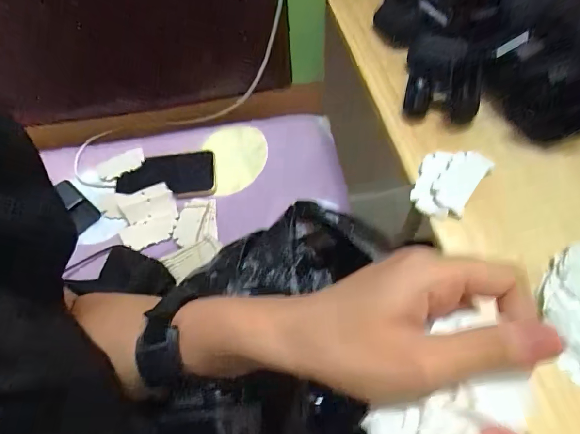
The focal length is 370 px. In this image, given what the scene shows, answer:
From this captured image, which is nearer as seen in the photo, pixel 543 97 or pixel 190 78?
pixel 543 97

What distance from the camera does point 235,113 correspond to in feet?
2.01

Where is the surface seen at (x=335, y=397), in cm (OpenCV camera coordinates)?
(4.0, 15.8, 32.7)

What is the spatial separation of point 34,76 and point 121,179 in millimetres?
169

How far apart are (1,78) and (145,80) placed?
18.3 cm

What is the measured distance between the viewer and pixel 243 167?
558mm

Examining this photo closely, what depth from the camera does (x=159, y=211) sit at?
1.715 feet

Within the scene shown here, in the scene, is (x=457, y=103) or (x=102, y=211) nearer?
(x=457, y=103)

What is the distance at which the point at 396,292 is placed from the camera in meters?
0.16

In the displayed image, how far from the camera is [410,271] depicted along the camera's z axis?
0.536ft

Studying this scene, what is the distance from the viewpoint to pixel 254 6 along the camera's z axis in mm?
391

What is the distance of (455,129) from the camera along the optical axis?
0.38 meters

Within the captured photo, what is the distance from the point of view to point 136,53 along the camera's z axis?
0.46 metres

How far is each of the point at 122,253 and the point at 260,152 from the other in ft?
0.77

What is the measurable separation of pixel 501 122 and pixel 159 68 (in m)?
0.41

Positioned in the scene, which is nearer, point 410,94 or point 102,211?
point 410,94

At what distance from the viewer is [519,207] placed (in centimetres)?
32.8

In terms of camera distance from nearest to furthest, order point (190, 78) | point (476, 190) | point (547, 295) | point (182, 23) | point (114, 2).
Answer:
1. point (547, 295)
2. point (476, 190)
3. point (114, 2)
4. point (182, 23)
5. point (190, 78)

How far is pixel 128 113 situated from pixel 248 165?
198 mm

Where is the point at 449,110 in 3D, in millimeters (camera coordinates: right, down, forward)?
(161, -108, 378)

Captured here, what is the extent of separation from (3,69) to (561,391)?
0.67m

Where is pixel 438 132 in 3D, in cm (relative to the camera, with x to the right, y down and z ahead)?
(14.9, -8.5, 37.7)

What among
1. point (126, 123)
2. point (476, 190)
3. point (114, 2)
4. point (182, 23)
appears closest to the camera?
point (476, 190)
